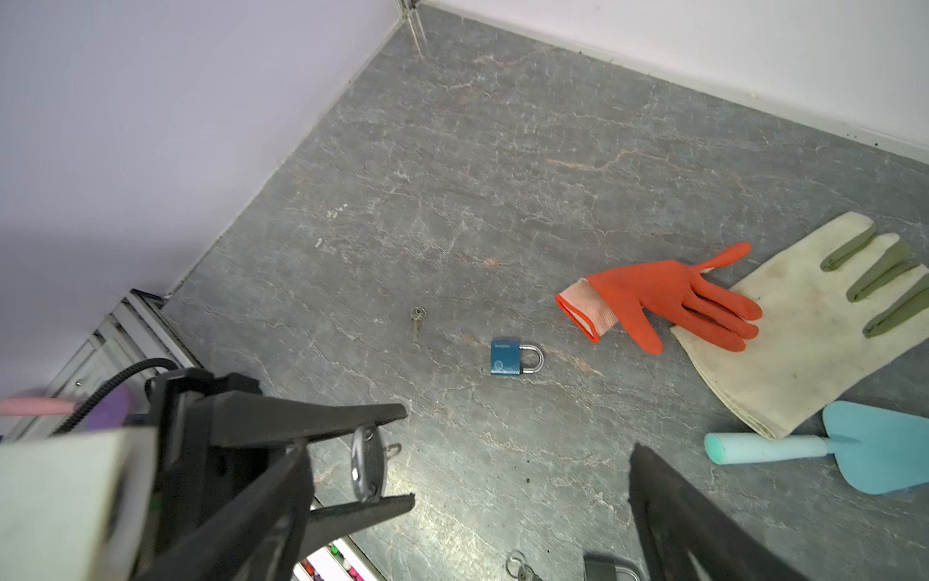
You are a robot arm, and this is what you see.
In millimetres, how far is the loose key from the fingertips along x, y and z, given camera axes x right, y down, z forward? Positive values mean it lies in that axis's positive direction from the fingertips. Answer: (-69, 3, 338)
